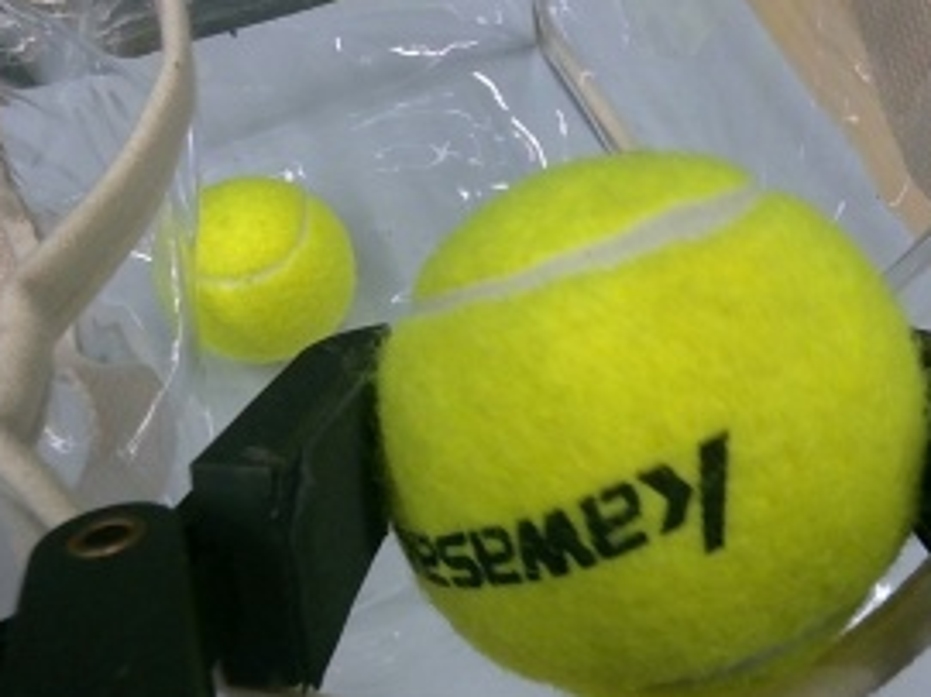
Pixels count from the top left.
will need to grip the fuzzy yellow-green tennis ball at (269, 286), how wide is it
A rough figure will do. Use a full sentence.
The fuzzy yellow-green tennis ball at (269, 286) has a width of 5 centimetres.

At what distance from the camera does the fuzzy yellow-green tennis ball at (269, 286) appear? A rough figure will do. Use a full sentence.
The camera is separated from the fuzzy yellow-green tennis ball at (269, 286) by 24 centimetres.

